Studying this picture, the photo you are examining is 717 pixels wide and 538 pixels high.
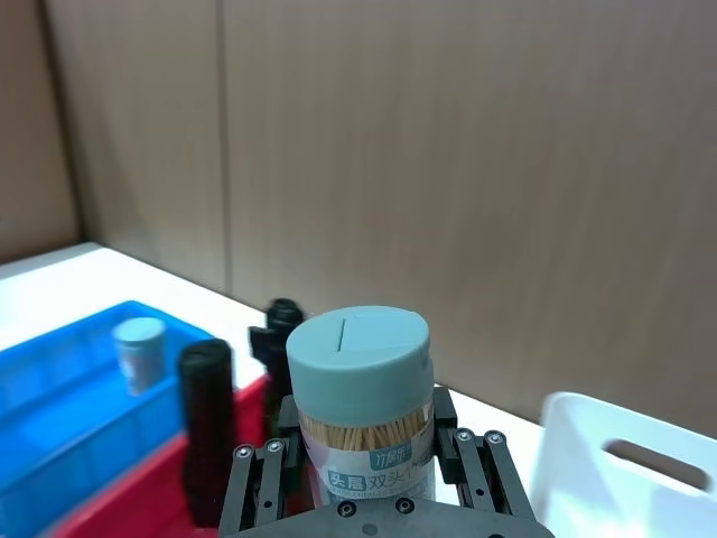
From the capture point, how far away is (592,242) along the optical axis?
432mm

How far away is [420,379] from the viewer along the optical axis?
129 millimetres

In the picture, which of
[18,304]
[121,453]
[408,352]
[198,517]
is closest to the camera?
[408,352]

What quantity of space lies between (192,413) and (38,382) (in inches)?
10.91

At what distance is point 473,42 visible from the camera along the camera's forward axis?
16.84 inches

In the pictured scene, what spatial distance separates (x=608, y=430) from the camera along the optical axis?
0.386 metres

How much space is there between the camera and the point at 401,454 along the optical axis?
12.9 cm

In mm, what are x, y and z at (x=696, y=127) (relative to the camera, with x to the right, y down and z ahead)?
(282, -118, 363)

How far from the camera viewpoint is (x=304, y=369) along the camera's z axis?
0.408ft

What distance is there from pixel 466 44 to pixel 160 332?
0.436m

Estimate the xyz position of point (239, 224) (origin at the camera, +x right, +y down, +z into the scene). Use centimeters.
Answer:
(-17.8, -6.8, 66.9)

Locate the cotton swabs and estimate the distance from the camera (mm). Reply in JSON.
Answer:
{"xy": [361, 404], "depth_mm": 121}

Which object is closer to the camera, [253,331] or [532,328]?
[253,331]

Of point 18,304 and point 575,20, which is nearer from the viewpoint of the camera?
point 575,20

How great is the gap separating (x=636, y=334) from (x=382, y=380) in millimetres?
421

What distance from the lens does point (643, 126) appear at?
0.380 metres

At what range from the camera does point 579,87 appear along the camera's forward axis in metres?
0.395

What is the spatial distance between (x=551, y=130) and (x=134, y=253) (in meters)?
0.742
